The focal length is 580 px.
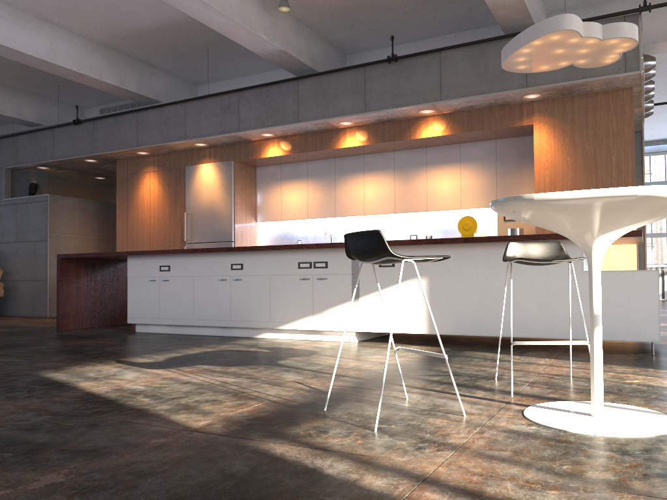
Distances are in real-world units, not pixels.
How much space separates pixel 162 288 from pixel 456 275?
11.5 ft

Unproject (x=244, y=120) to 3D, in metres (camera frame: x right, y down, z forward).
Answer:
(-1.61, -2.01, 8.19)

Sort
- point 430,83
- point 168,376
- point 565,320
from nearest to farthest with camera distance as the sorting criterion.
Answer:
point 168,376
point 565,320
point 430,83

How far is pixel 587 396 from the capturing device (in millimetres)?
2971

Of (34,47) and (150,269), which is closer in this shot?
(150,269)

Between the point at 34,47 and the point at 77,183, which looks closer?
the point at 34,47

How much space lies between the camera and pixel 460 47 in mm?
6706

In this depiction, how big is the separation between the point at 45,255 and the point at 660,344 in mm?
9569

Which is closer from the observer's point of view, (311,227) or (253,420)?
(253,420)

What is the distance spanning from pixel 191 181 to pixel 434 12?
4500 millimetres

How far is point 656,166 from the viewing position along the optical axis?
1455cm

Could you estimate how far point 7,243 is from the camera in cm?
1055

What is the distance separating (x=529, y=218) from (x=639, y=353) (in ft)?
8.95

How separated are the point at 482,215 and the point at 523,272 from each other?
320 centimetres

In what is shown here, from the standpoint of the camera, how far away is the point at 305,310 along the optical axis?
578 centimetres

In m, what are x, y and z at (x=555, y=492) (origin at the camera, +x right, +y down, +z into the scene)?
(0.57, 0.66, 1.65)

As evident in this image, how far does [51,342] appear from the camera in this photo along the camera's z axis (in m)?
5.81

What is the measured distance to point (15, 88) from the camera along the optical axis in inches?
393

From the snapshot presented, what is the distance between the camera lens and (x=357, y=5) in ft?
23.2

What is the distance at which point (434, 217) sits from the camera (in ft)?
27.0

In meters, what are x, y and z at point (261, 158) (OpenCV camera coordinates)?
(-1.46, -1.57, 8.69)

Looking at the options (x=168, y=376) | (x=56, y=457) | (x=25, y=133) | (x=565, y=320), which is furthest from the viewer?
(x=25, y=133)

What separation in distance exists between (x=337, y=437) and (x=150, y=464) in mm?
688
